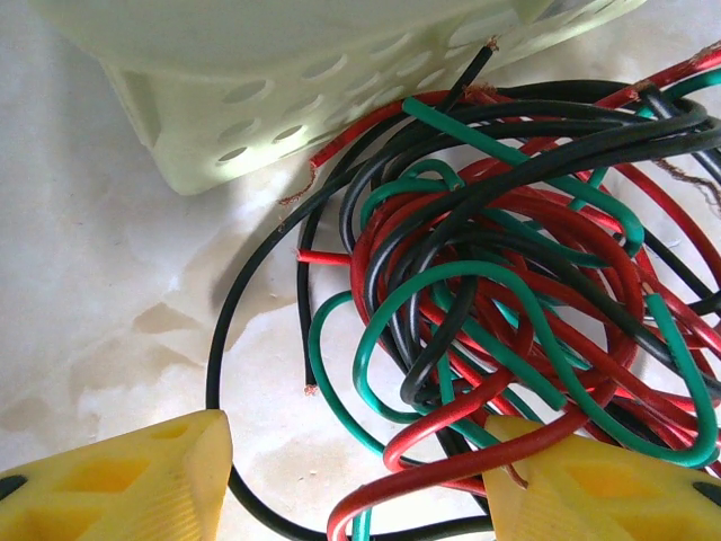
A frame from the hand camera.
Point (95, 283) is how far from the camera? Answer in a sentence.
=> Point (95, 283) lies at roughly 11.1 cm from the camera.
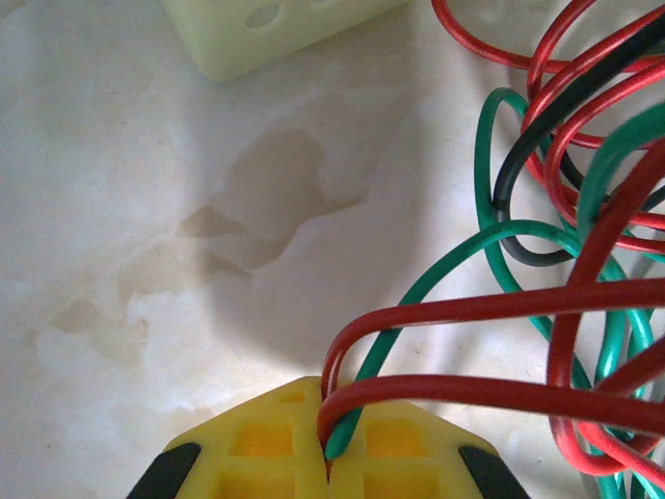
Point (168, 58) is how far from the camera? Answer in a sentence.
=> Point (168, 58) lies at roughly 10.0 cm from the camera.
